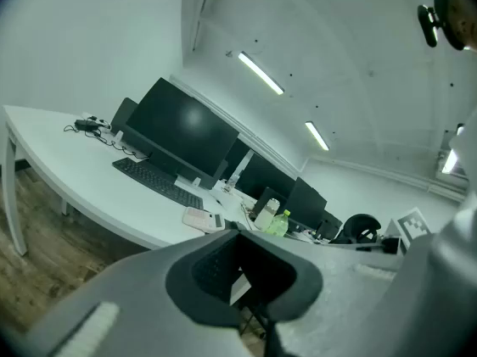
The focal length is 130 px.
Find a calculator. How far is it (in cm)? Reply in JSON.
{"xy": [201, 217], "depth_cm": 44.7}
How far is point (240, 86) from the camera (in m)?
3.144
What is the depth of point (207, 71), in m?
2.919
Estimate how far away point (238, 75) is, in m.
2.933
